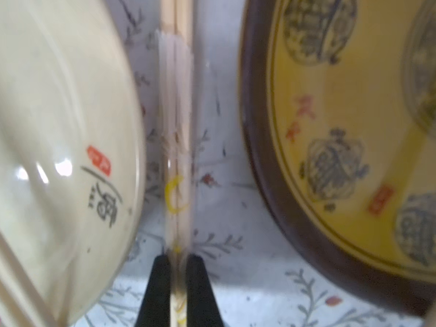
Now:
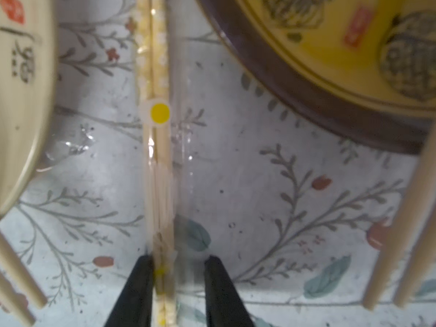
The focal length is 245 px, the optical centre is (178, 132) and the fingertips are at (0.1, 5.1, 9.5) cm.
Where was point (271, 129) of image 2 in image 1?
[297, 257]
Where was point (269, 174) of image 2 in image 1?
[290, 290]
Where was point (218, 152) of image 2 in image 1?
[250, 269]
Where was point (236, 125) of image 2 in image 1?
[268, 251]
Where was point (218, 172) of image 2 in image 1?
[247, 284]
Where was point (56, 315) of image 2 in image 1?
out of view
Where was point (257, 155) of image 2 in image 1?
[283, 275]
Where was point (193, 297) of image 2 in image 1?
out of view
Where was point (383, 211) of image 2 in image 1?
out of view
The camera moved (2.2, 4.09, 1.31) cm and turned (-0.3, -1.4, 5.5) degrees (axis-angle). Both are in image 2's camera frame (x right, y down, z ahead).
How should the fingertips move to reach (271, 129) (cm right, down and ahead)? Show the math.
Same point in image 1: (297, 257)
Lens distortion: small, but non-square pixels can throw off triangulation
Depth by eye ≈ 8.1 cm
Right of the camera = (x - centre x) * depth / focal length = (271 - 178) * 8.1 / 245 = 3.1 cm
Down from the camera = (y - centre y) * depth / focal length = (129 - 132) * 8.1 / 245 = -0.1 cm
Offset = (right, down, depth) - fingertips = (3.1, -0.1, 8.1) - (0.1, 5.1, 9.5) = (3.0, -5.2, -1.4) cm
If I closed now, would that point be between the fingertips? no
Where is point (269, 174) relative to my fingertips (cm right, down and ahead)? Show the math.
Same point in image 1: (290, 290)
Lens distortion: small, but non-square pixels can throw off triangulation
Depth by eye ≈ 8.6 cm
Right of the camera = (x - centre x) * depth / focal length = (269 - 178) * 8.6 / 245 = 3.2 cm
Down from the camera = (y - centre y) * depth / focal length = (174 - 132) * 8.6 / 245 = 1.5 cm
Offset = (right, down, depth) - fingertips = (3.2, 1.5, 8.6) - (0.1, 5.1, 9.5) = (3.1, -3.6, -0.9) cm
If I closed now, would that point be between the fingertips? no
